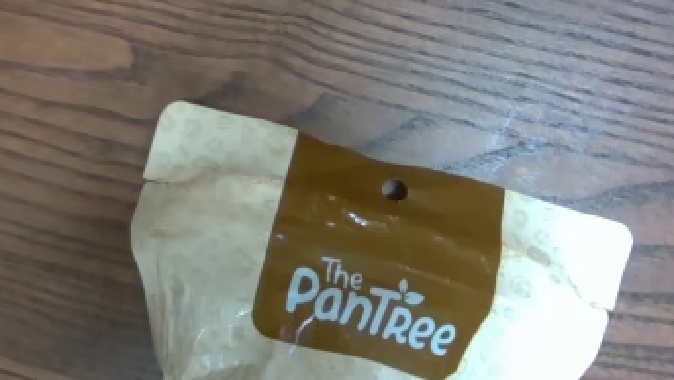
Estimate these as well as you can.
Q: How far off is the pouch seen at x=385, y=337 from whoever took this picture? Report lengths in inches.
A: The picture puts the pouch seen at x=385, y=337 at a depth of 7.4in.
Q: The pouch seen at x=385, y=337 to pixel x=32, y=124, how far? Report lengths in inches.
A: From the pouch seen at x=385, y=337 to pixel x=32, y=124 it is 5.6in.
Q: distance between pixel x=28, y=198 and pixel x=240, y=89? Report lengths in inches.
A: The 3D distance between pixel x=28, y=198 and pixel x=240, y=89 comes to 3.4in.
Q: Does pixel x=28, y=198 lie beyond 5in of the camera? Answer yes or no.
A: Yes
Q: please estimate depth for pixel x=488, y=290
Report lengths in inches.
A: In this image, the depth of pixel x=488, y=290 is roughly 7.8in.
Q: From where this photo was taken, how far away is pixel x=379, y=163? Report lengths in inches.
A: Looking through the camera, pixel x=379, y=163 is about 8.2in away.
